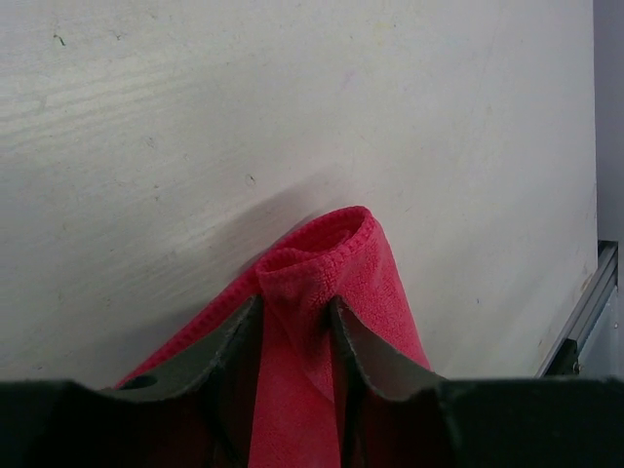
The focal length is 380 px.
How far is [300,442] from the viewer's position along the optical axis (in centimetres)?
17.9

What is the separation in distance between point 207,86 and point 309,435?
0.16 metres

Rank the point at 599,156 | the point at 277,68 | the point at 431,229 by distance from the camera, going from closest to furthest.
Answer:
the point at 277,68, the point at 431,229, the point at 599,156

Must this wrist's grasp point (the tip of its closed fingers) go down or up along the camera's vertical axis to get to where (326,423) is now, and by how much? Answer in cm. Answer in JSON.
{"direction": "down", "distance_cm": 6.7}

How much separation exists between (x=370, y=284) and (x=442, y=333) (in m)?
0.14

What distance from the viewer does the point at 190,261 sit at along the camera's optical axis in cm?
14.5

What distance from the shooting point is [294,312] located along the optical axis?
147 mm

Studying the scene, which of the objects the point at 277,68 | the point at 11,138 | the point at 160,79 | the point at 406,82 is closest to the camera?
the point at 11,138

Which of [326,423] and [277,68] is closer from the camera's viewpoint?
[277,68]

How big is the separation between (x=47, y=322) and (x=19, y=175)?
0.04 m

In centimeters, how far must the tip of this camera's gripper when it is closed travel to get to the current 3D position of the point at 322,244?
2.9

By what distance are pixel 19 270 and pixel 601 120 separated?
0.59m

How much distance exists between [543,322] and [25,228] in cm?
45.4

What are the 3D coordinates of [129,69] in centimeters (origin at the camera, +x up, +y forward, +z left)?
(5.5, 12.4, 6.2)

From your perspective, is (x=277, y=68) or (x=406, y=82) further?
(x=406, y=82)

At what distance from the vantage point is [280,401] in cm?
16.9

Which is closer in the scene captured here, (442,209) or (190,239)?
(190,239)

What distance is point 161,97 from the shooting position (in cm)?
13.1

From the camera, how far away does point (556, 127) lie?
14.55 inches

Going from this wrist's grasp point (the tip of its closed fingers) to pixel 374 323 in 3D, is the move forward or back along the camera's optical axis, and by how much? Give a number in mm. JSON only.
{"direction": "forward", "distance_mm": 21}

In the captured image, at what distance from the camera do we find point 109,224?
0.12 m

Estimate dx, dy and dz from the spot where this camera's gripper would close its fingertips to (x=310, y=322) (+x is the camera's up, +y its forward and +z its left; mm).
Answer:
(-8, -2, -5)

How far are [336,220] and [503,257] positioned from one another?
22.0 centimetres

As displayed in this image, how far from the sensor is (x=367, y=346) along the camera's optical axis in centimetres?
9.2

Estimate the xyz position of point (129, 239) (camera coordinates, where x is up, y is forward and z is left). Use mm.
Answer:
(-1, 130, 65)

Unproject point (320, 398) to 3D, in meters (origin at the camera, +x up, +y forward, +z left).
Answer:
(-0.076, 0.179, -0.001)

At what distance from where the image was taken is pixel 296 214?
175 millimetres
